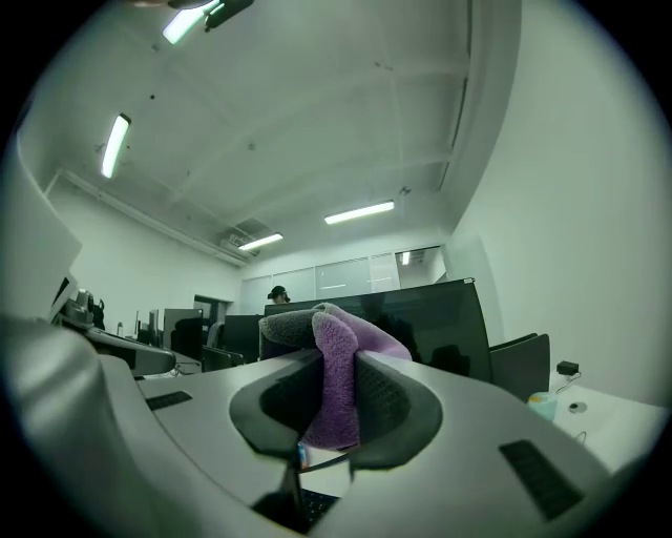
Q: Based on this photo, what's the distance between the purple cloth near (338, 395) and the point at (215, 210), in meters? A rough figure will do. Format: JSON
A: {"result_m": 4.41}
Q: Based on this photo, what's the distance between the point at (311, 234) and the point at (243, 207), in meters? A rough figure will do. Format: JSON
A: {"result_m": 1.78}
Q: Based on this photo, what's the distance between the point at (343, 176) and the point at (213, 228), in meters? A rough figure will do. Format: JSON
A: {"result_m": 3.66}
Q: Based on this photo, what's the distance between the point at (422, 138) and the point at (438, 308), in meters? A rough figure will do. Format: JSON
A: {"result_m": 3.22}
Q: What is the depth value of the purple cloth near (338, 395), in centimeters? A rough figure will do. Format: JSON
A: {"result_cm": 9}
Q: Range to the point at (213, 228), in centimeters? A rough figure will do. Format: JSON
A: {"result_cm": 359}
